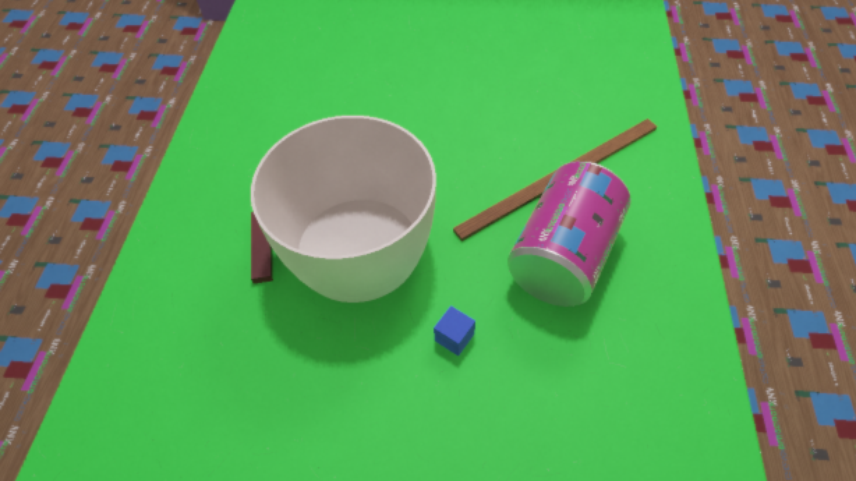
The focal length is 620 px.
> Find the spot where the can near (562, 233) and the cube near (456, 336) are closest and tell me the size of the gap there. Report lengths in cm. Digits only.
5
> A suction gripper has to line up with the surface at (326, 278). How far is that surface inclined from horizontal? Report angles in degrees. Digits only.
84
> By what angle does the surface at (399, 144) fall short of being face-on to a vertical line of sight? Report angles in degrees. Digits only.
87
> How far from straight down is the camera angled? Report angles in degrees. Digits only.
34
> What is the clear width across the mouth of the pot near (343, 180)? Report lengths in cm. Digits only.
14
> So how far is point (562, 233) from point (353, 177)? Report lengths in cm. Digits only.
21
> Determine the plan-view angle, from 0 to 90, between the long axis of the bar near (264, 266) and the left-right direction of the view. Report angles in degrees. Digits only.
81
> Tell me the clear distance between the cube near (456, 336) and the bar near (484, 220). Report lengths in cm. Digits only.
8
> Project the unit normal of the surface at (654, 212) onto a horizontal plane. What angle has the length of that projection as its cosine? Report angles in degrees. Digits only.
90
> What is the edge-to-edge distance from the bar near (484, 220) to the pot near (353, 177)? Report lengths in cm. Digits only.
3
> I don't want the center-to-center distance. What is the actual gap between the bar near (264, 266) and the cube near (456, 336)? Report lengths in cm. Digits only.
16
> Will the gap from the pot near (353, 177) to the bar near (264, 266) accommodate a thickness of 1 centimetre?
Yes
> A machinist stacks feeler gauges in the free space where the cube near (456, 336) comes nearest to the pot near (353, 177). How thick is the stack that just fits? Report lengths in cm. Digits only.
5
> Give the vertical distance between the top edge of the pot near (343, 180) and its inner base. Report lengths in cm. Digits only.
10
